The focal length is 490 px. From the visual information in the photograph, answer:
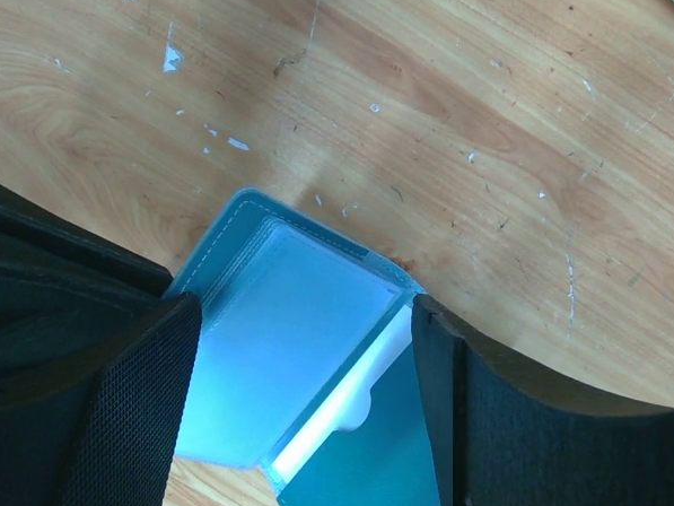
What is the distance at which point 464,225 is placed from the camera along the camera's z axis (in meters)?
0.184

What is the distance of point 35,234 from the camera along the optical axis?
11.5 cm

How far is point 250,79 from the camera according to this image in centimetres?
18.3

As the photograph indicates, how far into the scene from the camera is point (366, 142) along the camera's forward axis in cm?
18.3

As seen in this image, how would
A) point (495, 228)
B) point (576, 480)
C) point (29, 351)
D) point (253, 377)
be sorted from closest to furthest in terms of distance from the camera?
point (576, 480) < point (29, 351) < point (253, 377) < point (495, 228)

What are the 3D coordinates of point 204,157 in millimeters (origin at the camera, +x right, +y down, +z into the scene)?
(-52, -38, 190)

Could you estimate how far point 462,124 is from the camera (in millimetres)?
178

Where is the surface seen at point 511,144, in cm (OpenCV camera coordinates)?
(6.4, -4.0, 17.7)

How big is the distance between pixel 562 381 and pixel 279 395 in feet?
0.347

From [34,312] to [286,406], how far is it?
0.089 metres

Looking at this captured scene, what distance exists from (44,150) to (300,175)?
4.27 inches

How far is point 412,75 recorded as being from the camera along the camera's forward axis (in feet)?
0.579

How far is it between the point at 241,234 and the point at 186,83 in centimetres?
8.1

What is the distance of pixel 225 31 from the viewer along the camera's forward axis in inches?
7.10

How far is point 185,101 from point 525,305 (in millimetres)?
153

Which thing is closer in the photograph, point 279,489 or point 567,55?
point 567,55

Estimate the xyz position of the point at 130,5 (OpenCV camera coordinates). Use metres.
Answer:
(-0.080, -0.096, 0.182)

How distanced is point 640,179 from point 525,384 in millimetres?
132

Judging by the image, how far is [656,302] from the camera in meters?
0.182

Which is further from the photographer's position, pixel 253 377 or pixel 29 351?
pixel 253 377

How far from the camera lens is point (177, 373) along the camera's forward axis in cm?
12.4

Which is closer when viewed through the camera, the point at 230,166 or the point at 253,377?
the point at 253,377

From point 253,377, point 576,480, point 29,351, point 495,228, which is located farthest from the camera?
point 495,228
